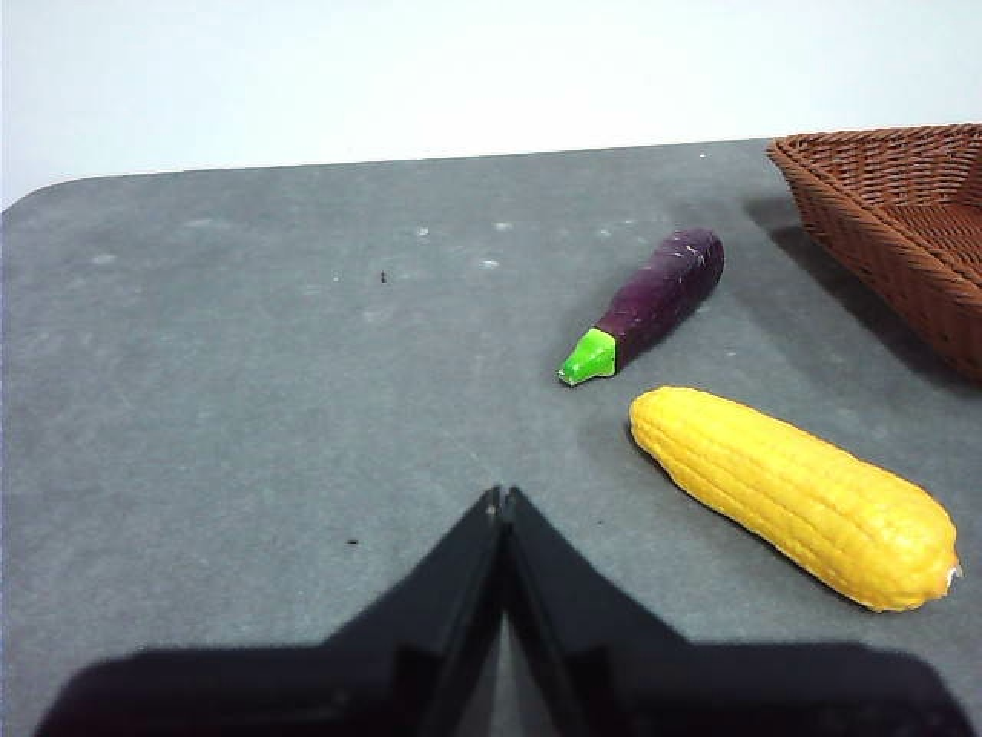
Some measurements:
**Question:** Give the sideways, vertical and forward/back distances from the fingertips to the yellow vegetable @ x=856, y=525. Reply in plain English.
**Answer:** Travel 11.7 centimeters right, 5.8 centimeters down and 8.4 centimeters forward.

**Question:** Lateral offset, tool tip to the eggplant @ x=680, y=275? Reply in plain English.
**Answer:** 10.2 centimeters right or so.

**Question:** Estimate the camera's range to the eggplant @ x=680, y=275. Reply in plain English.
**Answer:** 40.0 centimeters from the camera.

